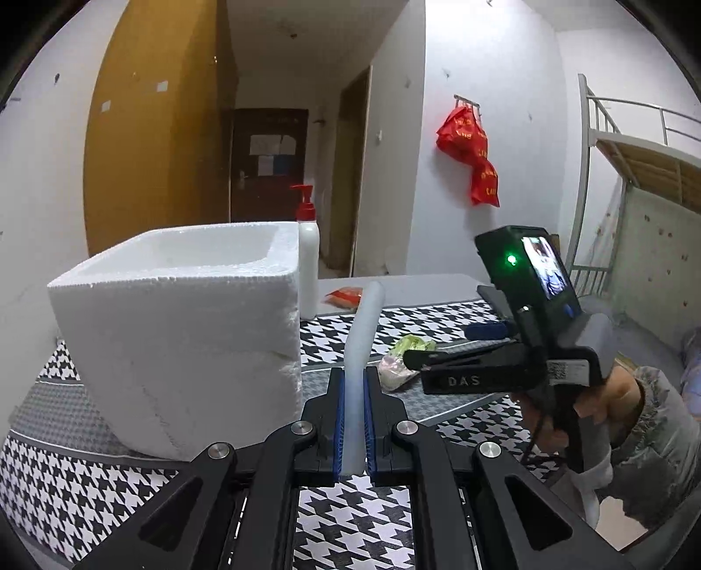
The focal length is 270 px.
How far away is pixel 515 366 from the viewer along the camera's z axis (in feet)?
0.458

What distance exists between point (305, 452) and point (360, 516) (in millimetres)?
137

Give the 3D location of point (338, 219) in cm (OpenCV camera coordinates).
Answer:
(-15.1, -92.3, 280.0)

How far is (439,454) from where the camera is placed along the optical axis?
2.55 inches

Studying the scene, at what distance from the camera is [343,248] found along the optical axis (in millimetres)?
2927

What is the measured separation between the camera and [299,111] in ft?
9.863

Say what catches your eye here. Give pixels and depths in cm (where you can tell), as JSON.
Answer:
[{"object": "packet", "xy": [398, 363]}, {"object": "pale white foam tube", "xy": [365, 320], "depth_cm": 14.2}, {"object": "white styrofoam box", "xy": [184, 333], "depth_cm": 11.9}]

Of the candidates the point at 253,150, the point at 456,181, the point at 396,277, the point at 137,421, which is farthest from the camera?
the point at 253,150

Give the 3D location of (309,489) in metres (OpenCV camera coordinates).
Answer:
(-0.032, 0.141, 0.169)

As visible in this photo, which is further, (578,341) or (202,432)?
(202,432)

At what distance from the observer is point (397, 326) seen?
41.4 centimetres

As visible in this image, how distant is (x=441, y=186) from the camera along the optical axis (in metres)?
1.352

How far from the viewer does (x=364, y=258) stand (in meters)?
2.078

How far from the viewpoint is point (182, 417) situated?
14.2cm

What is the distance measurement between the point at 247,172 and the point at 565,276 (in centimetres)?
387.5

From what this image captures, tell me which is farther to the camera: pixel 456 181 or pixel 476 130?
pixel 456 181

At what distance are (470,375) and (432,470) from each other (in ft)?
0.386

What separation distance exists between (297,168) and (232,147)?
3.244ft
